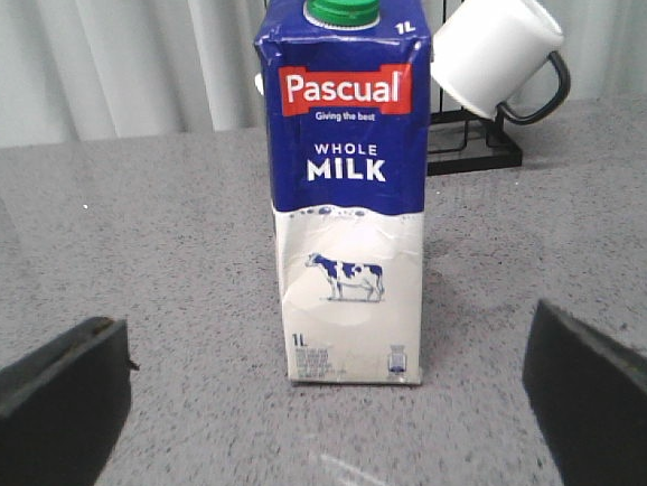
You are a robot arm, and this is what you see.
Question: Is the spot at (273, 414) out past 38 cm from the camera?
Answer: No

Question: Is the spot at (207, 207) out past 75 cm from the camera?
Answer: No

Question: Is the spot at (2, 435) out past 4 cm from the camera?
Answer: Yes

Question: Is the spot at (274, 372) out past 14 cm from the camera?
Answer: Yes

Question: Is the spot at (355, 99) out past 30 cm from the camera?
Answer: No

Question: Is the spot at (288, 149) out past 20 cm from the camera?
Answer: Yes

